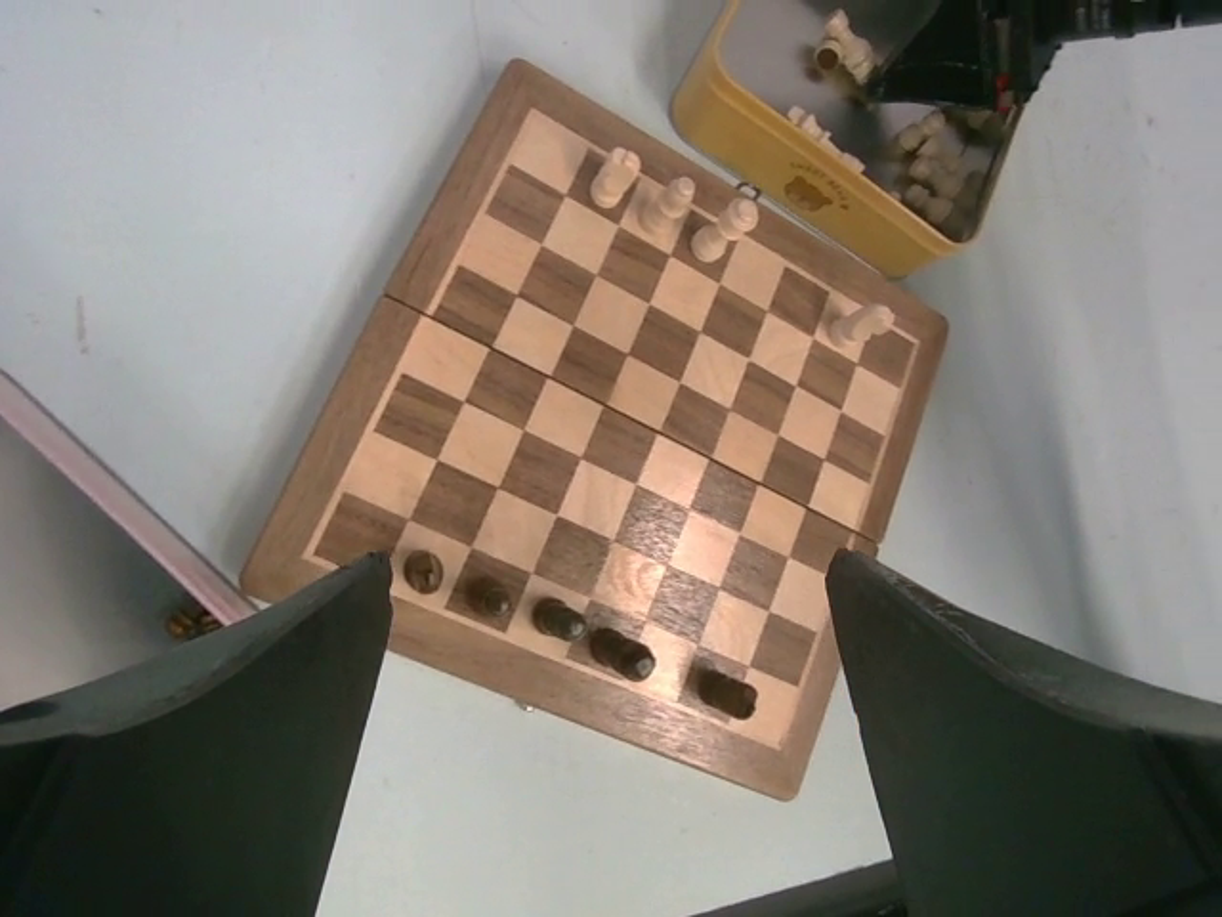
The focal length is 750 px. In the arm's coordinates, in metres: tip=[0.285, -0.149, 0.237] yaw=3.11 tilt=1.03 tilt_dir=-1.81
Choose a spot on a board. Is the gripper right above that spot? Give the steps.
Board: at (621, 428)
Where the gripper would land: (475, 552)
Gap right in the picture: about 0.069 m
Gap up in the picture: about 0.058 m
Picture right, in the arm's axes = (cos(yaw), sin(yaw)) = (cos(3.11), sin(3.11)) = (-1.000, 0.032)
Picture up, in the arm's axes = (-sin(yaw), cos(yaw)) = (-0.032, -1.000)
Move = gap right * picture right + gap up * picture up = 0.069 * (-1.000, 0.032) + 0.058 * (-0.032, -1.000) = (-0.071, -0.056) m
Goal = tip + move = (0.285, -0.149) + (-0.071, -0.056) = (0.214, -0.205) m
Distance to move = sqrt((-0.071)^2 + (-0.056)^2) = 0.090 m
Lined up (within 0.02 m)? 0.090 >= 0.02, so no
